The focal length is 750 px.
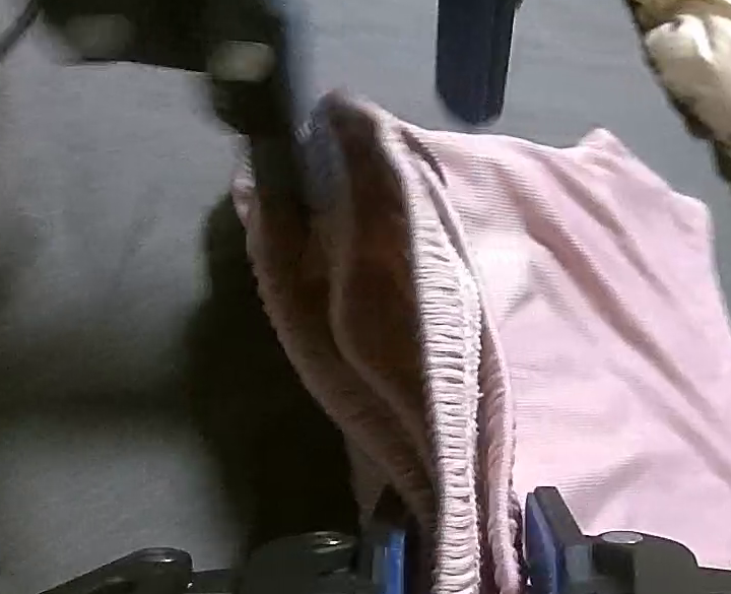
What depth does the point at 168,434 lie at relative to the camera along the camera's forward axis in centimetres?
18.9

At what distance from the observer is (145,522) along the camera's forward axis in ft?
0.572

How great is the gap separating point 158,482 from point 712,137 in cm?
63.2

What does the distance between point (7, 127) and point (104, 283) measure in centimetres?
5.4

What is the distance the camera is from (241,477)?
0.196 metres

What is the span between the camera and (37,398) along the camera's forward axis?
0.559ft

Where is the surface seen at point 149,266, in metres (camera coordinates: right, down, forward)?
(-0.062, -0.009, 0.210)

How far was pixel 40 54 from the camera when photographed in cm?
21.3

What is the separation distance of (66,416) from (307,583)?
109mm

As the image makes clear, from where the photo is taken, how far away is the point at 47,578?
5.99 inches

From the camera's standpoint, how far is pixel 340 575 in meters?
0.092

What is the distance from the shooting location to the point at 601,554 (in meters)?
0.096

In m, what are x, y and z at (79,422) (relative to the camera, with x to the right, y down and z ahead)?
(-0.071, 0.030, 0.175)

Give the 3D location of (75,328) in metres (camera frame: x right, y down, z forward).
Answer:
(-0.075, 0.008, 0.186)

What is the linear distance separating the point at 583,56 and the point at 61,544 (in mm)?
547

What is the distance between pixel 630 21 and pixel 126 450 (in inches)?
28.23

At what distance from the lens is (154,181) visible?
8.85 inches
